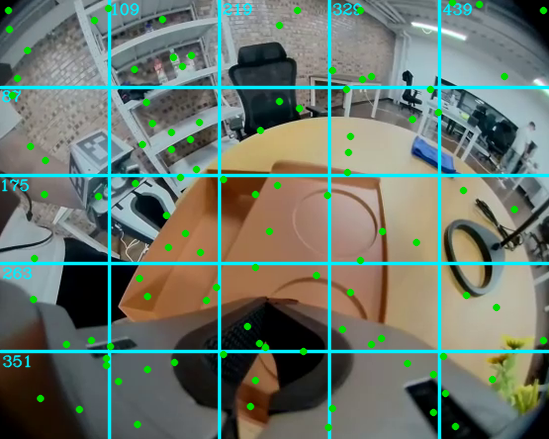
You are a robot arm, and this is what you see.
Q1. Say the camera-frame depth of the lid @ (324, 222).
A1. roughly 0.137 metres

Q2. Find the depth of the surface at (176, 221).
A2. roughly 0.197 metres

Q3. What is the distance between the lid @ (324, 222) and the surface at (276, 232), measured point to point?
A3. roughly 0.047 metres

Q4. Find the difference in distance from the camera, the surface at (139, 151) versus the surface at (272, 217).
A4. roughly 1.099 metres

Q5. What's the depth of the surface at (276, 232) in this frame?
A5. roughly 0.135 metres

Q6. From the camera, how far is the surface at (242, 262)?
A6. roughly 0.123 metres

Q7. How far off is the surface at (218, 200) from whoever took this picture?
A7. roughly 0.268 metres

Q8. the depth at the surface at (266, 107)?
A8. roughly 1.011 metres

